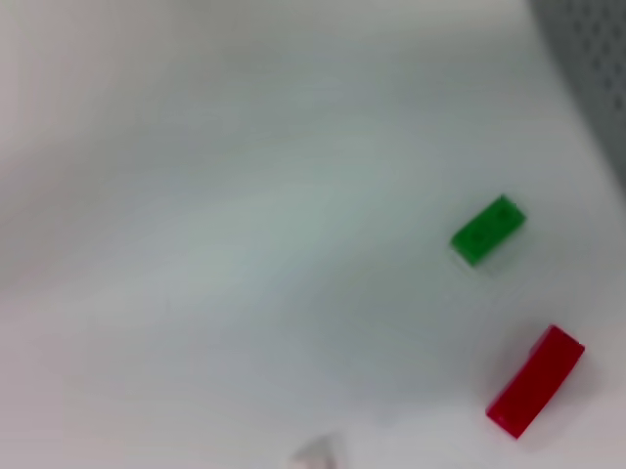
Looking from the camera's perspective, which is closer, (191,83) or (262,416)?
(262,416)

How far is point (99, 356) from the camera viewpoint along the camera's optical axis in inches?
10.64

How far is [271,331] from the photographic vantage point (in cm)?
27.0

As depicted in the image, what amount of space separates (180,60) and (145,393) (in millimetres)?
173

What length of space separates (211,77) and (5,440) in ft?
0.65

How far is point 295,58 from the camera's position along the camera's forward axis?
316 millimetres

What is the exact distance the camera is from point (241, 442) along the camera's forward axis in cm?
25.5

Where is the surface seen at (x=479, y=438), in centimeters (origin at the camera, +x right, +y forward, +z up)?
(6.8, 25.2, -8.5)

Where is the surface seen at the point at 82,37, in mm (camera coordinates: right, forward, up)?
(-129, 327, 109)

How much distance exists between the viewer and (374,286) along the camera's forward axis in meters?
0.27

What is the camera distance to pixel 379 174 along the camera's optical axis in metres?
0.29

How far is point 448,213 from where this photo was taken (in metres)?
0.28

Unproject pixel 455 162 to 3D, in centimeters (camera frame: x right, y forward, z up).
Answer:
(6.7, 29.2, 3.6)

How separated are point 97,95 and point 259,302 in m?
0.14

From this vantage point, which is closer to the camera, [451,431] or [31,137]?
[451,431]

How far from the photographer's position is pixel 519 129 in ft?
0.97

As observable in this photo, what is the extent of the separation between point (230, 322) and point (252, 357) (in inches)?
0.75

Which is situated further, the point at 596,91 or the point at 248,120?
the point at 248,120

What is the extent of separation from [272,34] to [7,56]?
0.14 meters

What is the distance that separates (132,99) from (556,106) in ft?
0.71

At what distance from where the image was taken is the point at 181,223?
0.29 m
